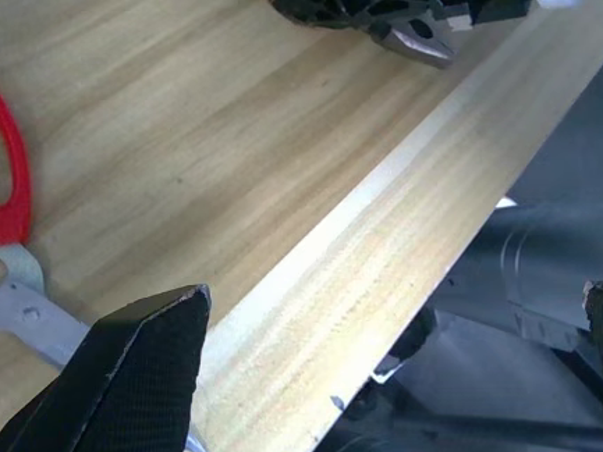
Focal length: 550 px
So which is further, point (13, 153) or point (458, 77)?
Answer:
point (458, 77)
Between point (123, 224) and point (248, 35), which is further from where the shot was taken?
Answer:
point (248, 35)
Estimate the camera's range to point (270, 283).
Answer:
20.6 centimetres
